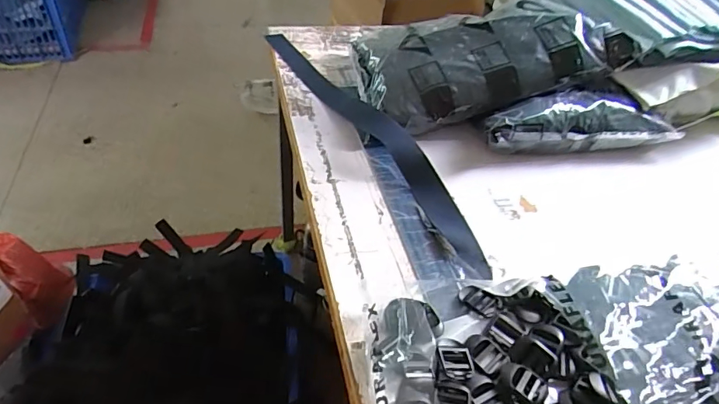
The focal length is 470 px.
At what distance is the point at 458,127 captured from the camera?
0.658 meters

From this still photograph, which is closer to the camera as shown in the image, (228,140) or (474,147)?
(474,147)

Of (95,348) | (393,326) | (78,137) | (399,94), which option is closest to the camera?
(393,326)

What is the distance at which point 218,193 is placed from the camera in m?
1.586

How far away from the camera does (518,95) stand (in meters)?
0.636

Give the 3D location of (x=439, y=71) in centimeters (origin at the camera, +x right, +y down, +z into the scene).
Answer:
(11.1, -18.0, 64.7)

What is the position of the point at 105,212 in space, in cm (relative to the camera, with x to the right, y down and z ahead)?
(-81.7, 3.4, 151.3)

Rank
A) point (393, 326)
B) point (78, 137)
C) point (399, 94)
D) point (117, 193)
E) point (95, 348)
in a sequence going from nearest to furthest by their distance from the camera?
point (393, 326), point (399, 94), point (95, 348), point (117, 193), point (78, 137)

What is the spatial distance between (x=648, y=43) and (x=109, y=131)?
1.739m

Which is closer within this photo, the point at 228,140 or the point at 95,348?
the point at 95,348

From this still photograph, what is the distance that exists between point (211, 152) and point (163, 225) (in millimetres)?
744

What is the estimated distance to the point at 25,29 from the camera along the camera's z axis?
1.944 meters

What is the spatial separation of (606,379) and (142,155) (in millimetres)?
1644

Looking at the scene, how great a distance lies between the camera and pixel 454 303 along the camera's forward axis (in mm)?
457

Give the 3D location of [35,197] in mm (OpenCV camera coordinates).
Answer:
(-1095, -14, 1586)

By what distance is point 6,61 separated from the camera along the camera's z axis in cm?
198.0

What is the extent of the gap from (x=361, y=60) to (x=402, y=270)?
15.68 inches

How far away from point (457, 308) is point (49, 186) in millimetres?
1662

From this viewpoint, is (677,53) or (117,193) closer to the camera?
(677,53)

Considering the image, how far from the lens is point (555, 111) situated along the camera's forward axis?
0.627 meters

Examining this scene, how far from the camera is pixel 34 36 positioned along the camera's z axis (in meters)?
1.964

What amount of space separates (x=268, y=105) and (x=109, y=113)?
0.599 metres

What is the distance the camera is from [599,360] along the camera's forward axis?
1.227ft
